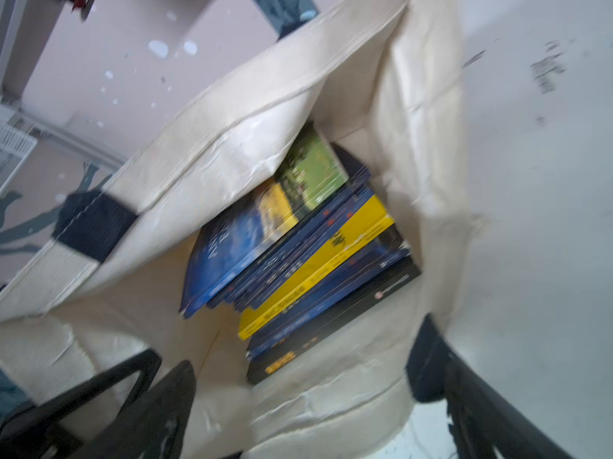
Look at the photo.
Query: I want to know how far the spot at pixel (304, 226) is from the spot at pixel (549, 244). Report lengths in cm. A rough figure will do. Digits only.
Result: 21
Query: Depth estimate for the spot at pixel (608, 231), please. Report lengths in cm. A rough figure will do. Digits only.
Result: 19
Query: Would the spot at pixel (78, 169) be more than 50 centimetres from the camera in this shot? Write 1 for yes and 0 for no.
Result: 1
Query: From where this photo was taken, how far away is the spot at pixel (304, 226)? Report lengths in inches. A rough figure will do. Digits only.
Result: 9
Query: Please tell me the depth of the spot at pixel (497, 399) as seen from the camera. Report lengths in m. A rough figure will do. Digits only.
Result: 0.07
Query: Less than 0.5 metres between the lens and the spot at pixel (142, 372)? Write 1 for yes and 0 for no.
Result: 1
